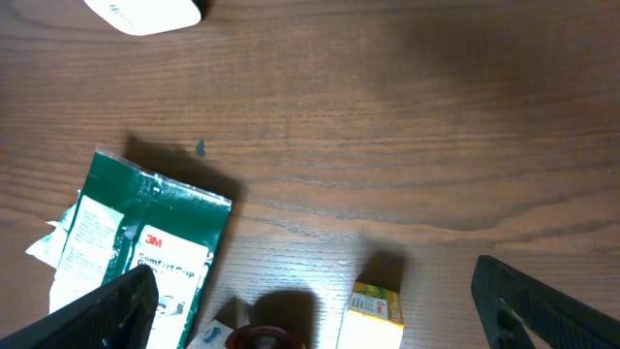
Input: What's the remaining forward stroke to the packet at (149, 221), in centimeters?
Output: Roughly 15.2 cm
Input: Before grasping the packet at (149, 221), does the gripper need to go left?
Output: Yes
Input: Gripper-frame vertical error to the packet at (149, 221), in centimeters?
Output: 7.7 cm down
